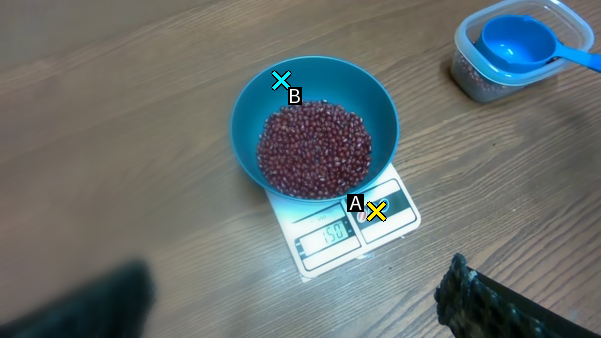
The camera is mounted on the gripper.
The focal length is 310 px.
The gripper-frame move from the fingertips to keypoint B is 0.023 m left, 0.011 m up and 0.286 m forward.
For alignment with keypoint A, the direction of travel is right.
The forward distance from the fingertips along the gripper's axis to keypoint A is 0.223 m.
